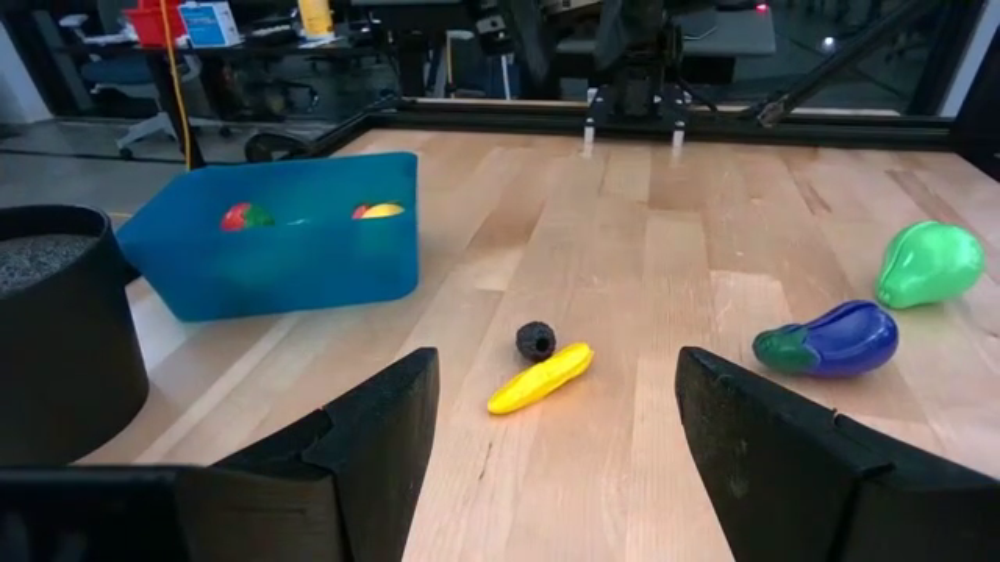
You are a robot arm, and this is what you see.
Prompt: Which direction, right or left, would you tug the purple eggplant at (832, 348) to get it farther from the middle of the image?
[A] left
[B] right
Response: B

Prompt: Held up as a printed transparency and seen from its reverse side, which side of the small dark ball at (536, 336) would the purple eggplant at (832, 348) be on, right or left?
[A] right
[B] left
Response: B

